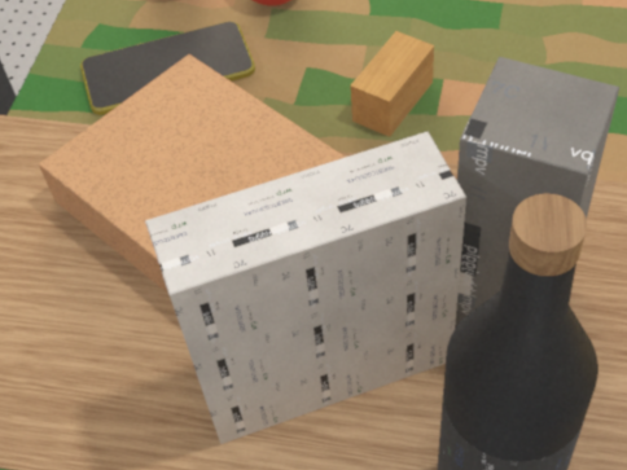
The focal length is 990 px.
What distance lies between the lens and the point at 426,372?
704 mm

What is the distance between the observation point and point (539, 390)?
0.460 m

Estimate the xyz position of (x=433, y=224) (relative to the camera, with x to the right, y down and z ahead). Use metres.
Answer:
(0.069, -0.006, 0.568)

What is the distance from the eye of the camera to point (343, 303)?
0.599 meters

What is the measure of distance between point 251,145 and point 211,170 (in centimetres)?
3.8

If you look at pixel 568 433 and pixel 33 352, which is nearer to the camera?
pixel 568 433

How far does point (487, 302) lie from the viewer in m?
0.475

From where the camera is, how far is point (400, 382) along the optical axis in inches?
27.59

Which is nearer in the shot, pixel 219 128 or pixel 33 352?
pixel 33 352

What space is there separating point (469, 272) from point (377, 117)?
219 mm

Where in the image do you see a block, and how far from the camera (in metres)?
(393, 83), 0.823 metres

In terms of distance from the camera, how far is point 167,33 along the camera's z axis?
94.2 cm

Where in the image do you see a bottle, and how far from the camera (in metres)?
(516, 390), 0.462 metres

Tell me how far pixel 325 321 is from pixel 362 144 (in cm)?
27.0

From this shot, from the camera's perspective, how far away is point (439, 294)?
0.630 meters

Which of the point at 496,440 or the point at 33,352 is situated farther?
the point at 33,352

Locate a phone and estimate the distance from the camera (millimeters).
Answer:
(157, 56), 912 millimeters

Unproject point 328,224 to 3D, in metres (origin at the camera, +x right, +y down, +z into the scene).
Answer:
(0.008, -0.006, 0.552)

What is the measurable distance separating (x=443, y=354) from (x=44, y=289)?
1.019 ft

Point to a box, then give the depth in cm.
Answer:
(316,282), 57.2 cm

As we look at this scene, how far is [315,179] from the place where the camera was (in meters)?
0.573
